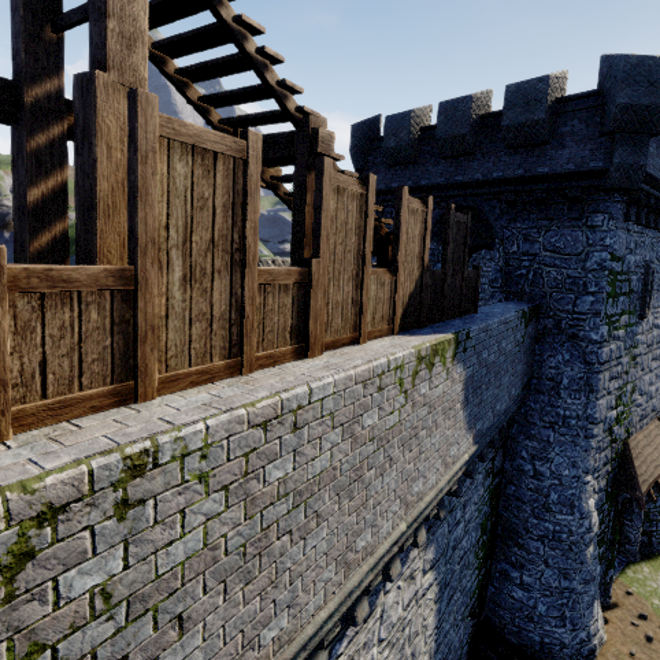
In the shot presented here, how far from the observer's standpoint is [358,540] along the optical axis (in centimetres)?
522

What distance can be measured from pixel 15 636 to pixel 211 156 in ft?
10.5

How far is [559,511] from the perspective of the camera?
492 inches

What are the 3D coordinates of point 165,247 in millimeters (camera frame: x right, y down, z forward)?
(-1234, -641, 3415)

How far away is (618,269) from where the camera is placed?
39.2 ft

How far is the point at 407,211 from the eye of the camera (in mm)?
6463

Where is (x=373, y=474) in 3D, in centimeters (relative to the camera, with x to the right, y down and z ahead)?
(54, 170, 530)

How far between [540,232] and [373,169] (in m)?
7.57

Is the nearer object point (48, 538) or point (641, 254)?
point (48, 538)

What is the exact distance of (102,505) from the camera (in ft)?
8.65

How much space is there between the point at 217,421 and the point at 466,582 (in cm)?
1118

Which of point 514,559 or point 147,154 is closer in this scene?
point 147,154

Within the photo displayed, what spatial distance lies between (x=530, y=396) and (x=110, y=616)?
12902mm

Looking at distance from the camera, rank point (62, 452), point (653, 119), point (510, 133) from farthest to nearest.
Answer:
point (510, 133)
point (653, 119)
point (62, 452)

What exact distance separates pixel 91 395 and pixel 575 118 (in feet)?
43.9

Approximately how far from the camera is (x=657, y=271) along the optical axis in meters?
14.7

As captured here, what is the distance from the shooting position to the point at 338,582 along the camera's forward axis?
4.98 meters

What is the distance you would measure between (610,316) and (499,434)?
470cm

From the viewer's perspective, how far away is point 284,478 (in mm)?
3931

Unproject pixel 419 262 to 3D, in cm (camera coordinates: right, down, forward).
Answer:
(150, -113, 705)

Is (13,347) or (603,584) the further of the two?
(603,584)

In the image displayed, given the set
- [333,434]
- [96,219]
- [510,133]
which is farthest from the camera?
[510,133]

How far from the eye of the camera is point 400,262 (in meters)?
6.41
